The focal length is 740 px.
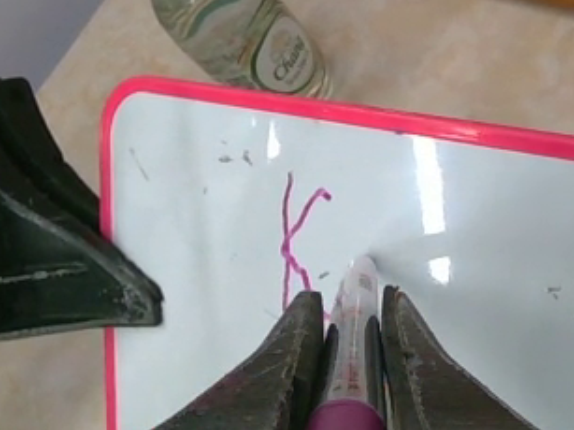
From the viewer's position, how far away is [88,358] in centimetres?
51.6

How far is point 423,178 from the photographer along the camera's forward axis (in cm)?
20.5

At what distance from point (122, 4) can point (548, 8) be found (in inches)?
16.20

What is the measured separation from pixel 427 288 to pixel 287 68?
27.6 centimetres

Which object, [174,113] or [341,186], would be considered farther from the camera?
[174,113]

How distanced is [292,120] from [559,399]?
0.381ft

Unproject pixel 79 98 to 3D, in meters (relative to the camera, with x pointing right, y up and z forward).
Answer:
(-0.179, 0.102, 0.662)

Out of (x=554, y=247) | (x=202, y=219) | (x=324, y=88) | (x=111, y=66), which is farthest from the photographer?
(x=111, y=66)

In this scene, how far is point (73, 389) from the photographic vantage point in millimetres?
510

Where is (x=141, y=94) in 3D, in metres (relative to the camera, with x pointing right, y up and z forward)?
(-0.054, 0.045, 0.282)

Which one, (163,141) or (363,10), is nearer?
(163,141)

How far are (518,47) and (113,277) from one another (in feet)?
0.908

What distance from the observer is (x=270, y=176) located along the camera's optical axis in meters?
0.246

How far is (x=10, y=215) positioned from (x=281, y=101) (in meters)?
0.133

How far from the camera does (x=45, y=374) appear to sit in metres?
0.530

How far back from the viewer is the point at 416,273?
0.212 m

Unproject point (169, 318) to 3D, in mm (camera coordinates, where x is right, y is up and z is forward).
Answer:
(-45, -40, 292)

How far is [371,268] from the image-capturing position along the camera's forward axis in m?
0.216

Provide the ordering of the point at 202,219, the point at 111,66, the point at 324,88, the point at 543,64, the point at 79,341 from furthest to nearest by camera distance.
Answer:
the point at 111,66
the point at 79,341
the point at 324,88
the point at 543,64
the point at 202,219

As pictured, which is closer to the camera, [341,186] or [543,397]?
[543,397]

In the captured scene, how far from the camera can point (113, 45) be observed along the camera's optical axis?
67.0cm

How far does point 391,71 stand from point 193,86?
0.792ft

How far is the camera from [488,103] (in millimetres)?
426
